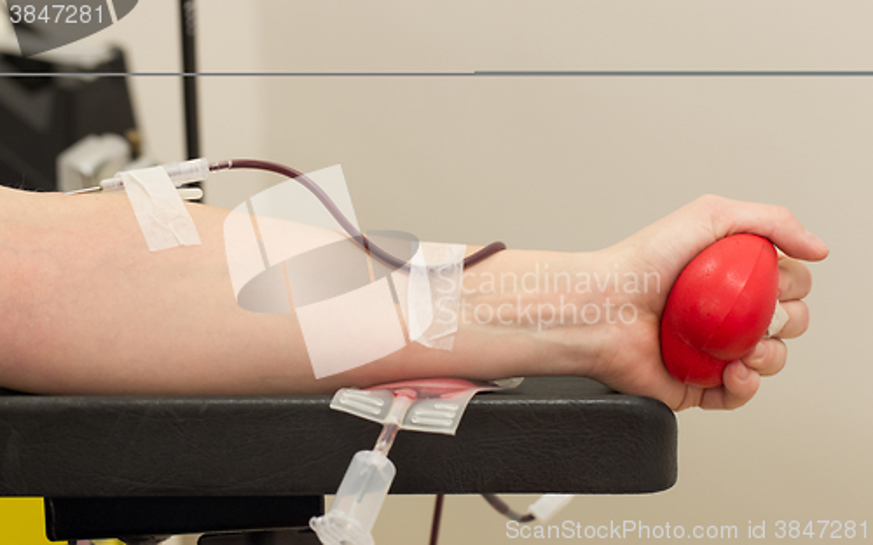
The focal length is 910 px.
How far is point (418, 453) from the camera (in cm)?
35.4
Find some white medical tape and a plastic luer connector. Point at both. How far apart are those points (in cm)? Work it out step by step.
White medical tape: at (435, 294), depth ≈ 43.1 cm
Plastic luer connector: at (173, 173), depth ≈ 43.0 cm
Difference in the image plane ≈ 13.7 cm
Depth difference = 43.1 − 43.0 = 0.1 cm
Straight-line distance = √(difference in the image plane² + depth difference²) = √(13.7² + 0.1²) = 13.7 cm
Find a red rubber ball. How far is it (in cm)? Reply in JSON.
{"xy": [718, 308], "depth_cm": 38.8}
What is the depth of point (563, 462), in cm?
35.3
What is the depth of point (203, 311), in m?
0.404
